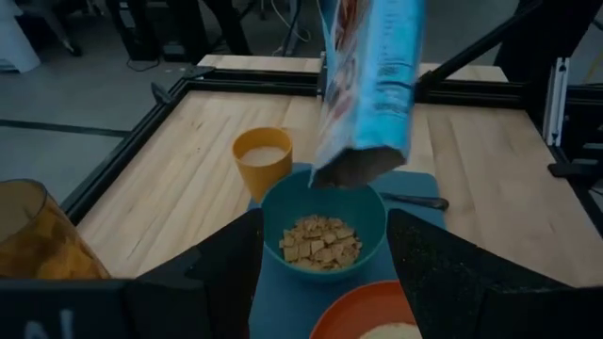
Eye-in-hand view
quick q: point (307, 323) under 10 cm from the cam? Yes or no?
no
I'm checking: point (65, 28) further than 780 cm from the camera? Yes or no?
no
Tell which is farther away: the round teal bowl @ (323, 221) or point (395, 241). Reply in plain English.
Looks like the round teal bowl @ (323, 221).
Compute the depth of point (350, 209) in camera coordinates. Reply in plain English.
Its depth is about 40.3 cm.
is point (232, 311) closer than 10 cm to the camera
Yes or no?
yes
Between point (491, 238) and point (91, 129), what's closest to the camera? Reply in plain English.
Point (491, 238).
